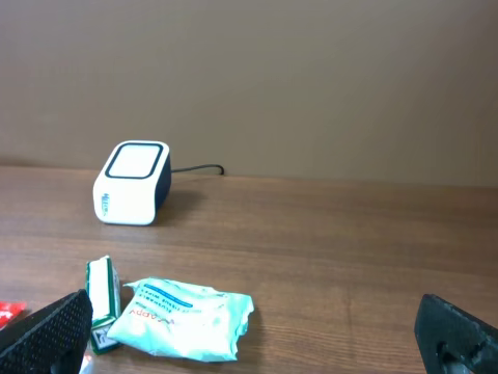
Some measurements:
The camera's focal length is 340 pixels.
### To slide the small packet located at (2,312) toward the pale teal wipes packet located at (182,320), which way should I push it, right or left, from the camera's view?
Right.

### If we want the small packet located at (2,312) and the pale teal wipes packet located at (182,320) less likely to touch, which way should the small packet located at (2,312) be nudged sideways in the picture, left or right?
Left.

